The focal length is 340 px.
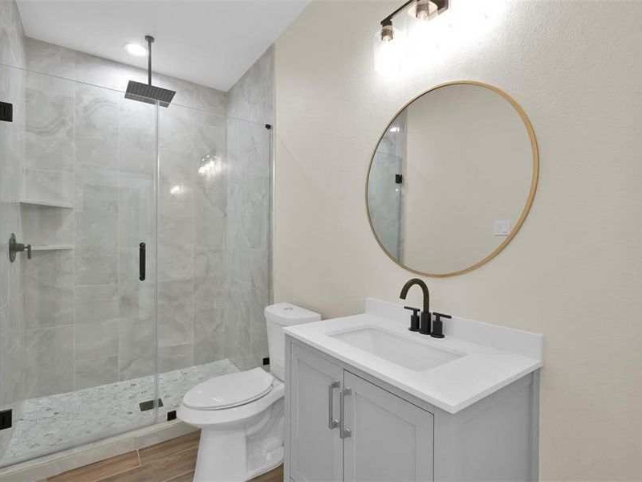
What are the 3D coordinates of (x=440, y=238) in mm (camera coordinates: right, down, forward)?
(469, -11, 1318)

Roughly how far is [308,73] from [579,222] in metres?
1.67

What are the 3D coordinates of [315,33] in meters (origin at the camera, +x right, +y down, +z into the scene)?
(-0.03, -1.23, 1.99)

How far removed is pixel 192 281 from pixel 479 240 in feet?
7.06

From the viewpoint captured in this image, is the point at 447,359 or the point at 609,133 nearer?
the point at 609,133

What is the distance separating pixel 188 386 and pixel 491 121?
2472mm

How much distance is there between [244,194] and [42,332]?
1.57m

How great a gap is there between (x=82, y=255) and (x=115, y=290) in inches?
11.7

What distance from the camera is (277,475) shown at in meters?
1.72

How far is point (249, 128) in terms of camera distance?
2.61 m

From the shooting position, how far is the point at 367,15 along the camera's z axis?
162 centimetres

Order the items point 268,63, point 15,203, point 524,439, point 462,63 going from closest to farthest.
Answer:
point 524,439 < point 462,63 < point 15,203 < point 268,63

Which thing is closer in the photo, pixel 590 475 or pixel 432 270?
pixel 590 475

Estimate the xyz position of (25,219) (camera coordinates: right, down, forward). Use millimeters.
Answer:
(-1745, -126, 1991)

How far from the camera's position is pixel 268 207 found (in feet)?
8.20

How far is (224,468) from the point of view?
1.61 metres

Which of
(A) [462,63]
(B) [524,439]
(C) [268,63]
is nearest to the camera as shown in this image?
(B) [524,439]

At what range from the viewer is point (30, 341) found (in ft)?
6.77

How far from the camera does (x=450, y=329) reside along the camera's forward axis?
4.17ft

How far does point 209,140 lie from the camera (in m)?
2.67

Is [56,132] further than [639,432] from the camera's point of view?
Yes

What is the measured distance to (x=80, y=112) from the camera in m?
2.11

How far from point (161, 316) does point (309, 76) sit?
74.5 inches
